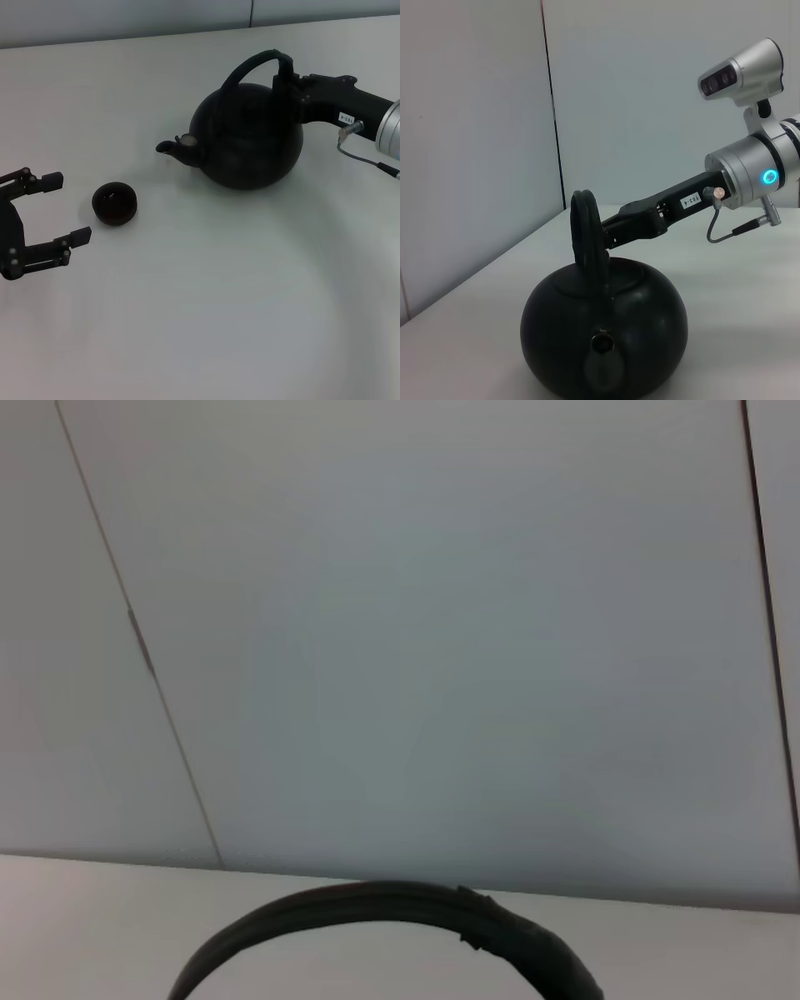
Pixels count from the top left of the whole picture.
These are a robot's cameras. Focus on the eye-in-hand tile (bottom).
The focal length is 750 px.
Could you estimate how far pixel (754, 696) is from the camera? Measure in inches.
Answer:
It's 14.2in away.
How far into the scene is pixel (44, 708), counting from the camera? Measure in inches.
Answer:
24.0in.
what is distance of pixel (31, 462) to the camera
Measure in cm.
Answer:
Pixel (31, 462) sits about 51.4cm away.
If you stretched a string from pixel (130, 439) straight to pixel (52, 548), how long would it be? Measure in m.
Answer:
It comes to 0.117m.
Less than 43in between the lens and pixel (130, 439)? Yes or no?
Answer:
Yes
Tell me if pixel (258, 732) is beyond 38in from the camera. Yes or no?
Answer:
No
